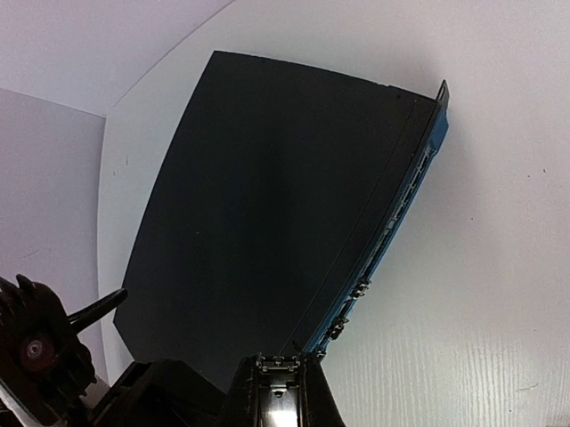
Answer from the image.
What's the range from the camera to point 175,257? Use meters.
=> 0.34 m.
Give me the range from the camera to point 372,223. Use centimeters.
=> 21 cm.
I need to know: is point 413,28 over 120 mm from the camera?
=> Yes.
